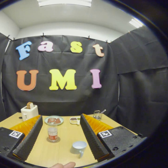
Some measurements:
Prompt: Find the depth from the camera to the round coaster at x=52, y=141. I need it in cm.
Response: Around 31.7 cm.

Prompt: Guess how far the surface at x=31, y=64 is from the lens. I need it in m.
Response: I'd say 0.800 m.

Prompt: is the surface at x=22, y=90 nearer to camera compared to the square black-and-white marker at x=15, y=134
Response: No.

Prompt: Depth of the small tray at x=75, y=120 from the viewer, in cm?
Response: Depth: 69.7 cm.

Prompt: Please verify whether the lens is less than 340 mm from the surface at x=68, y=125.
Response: No.

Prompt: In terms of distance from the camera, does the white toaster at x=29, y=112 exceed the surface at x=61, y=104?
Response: No.

